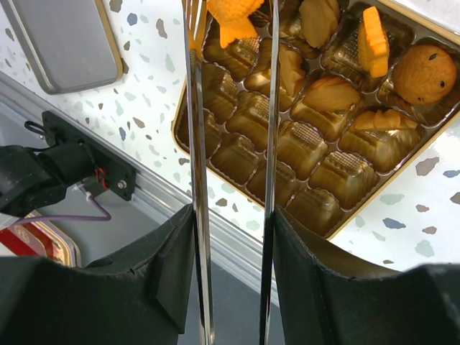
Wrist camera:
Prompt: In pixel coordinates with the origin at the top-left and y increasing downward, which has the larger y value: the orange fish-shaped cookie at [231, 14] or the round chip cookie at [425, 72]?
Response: The round chip cookie

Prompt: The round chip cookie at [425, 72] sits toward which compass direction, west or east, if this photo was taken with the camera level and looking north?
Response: East

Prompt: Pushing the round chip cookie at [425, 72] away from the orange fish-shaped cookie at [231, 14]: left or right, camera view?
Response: Right

